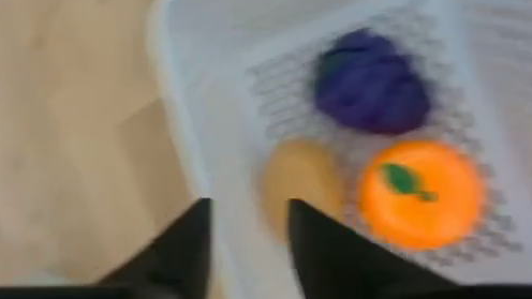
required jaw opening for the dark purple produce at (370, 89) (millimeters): 60
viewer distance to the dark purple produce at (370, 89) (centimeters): 16.3
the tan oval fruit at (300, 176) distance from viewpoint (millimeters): 189
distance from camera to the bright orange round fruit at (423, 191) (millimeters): 163
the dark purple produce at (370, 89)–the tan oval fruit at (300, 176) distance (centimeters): 5.7
